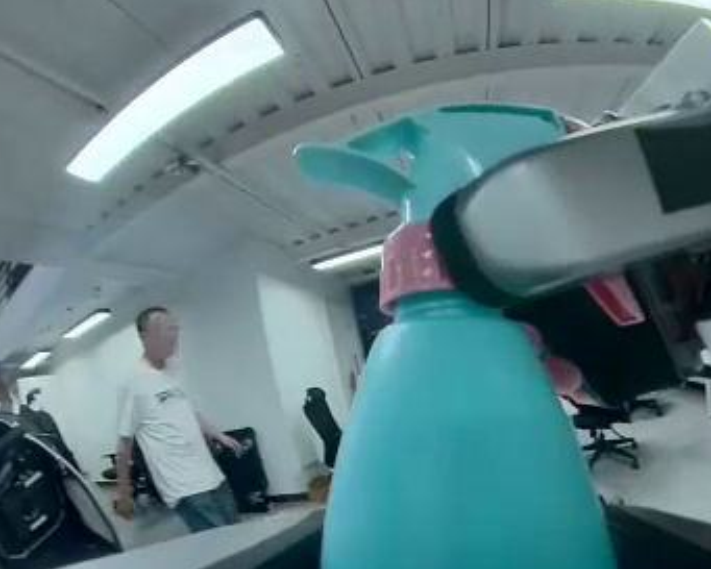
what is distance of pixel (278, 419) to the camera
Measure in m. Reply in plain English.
Depth: 3.33 meters.
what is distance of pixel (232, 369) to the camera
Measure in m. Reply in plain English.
Depth: 3.61 meters.
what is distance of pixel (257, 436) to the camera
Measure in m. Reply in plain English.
Depth: 3.38 meters.
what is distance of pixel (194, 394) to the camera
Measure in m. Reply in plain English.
Depth: 3.77 meters.
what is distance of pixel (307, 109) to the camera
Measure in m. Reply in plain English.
Depth: 2.05 meters.
